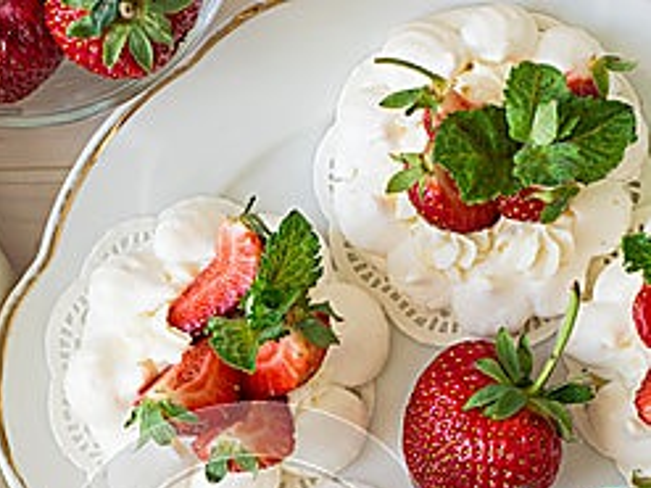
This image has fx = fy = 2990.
the fresh mint leaf near [278, 296] broader than 2 in
Yes or no?
Answer:
No.
How long is the fresh mint leaf near [278, 296], as best you can tell?
Answer:
Roughly 1.5 in at its longest.
Give me the depth of the whole red strawberry near [488, 423].
Answer:
Its depth is about 28.0 in.
